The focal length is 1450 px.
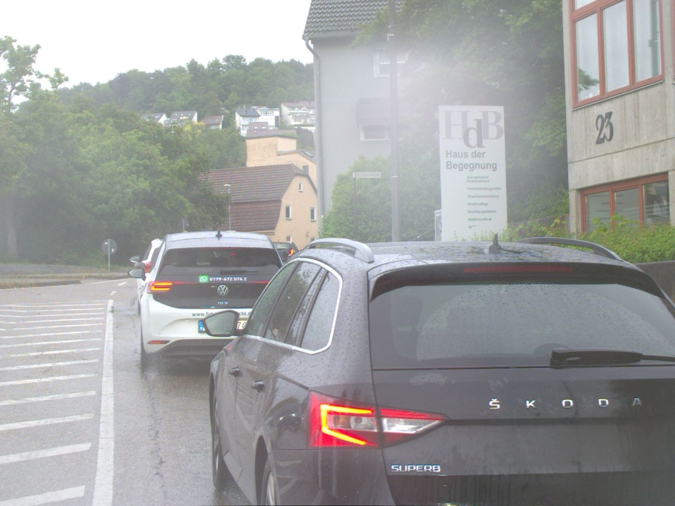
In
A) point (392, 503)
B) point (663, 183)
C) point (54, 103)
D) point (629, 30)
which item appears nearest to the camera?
point (392, 503)

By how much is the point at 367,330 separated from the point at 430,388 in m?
0.27

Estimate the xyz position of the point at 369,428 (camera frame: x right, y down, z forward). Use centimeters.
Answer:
(10, 55, 456)

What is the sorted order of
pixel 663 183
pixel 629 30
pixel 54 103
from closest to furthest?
pixel 663 183
pixel 629 30
pixel 54 103

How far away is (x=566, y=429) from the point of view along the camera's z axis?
4428mm

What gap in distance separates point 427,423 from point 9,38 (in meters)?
64.8

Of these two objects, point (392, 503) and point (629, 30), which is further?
point (629, 30)

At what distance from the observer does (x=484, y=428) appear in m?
4.47

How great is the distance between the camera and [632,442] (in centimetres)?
453

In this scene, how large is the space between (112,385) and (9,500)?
246 inches

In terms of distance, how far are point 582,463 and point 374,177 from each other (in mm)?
32417

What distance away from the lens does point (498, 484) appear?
4497mm

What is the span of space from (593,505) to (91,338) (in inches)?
669

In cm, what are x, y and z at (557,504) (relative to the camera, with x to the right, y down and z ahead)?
(68, 77, 447)

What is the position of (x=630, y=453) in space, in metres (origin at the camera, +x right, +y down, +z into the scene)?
(0.91, 0.62, 4.50)

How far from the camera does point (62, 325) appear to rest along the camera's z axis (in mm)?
23776

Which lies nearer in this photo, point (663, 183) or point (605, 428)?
point (605, 428)

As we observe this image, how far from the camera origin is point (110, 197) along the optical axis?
71.4 metres

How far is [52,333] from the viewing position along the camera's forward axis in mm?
21707

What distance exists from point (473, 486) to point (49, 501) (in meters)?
4.42

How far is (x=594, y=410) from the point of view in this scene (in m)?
4.49

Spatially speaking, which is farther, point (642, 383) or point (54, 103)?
point (54, 103)

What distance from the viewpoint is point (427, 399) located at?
14.9 ft
